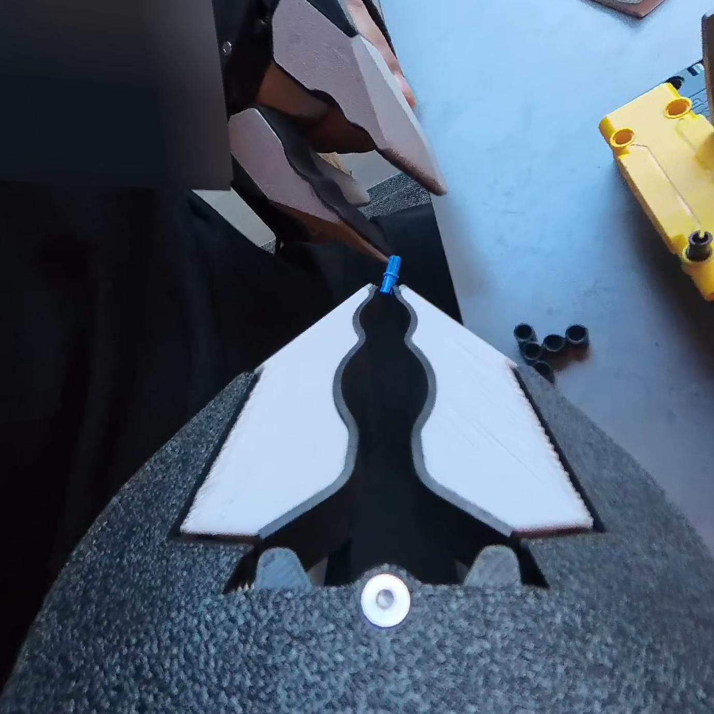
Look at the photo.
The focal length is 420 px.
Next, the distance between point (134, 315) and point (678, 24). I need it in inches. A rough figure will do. Just about 11 in.
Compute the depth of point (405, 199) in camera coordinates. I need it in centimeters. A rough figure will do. Looks like 99 cm.
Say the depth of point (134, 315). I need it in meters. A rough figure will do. Its depth is about 0.23 m.
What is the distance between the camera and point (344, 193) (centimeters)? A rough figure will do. 20 cm, roughly.
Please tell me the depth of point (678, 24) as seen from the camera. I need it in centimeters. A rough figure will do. Maybe 16 cm.
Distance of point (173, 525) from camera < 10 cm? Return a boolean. True
